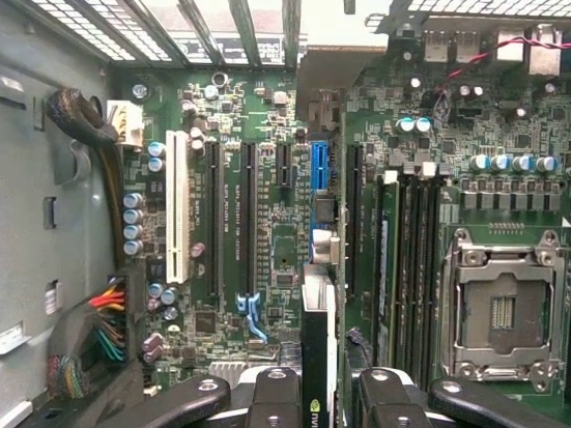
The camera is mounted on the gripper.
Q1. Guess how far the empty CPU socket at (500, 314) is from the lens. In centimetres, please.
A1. 24.5 centimetres.

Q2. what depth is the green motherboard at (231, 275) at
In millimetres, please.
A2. 246 millimetres.

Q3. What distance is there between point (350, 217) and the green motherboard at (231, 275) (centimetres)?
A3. 7.9 centimetres.

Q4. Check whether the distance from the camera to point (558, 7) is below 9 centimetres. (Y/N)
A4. N.

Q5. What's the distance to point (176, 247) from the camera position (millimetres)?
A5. 236 millimetres.

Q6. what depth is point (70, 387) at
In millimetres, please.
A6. 181 millimetres.

